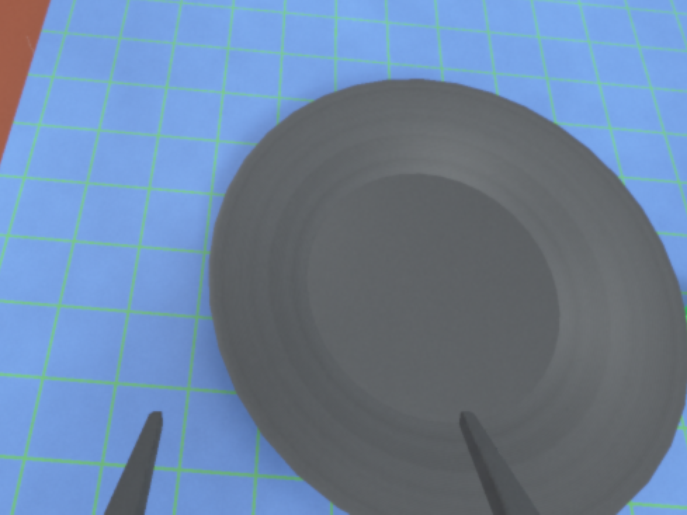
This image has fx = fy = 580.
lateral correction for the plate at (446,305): right
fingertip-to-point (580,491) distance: 12 cm
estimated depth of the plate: 24 cm
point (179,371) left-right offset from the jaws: 4 cm left
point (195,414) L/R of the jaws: left
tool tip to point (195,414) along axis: 6 cm
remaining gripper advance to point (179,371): 7 cm
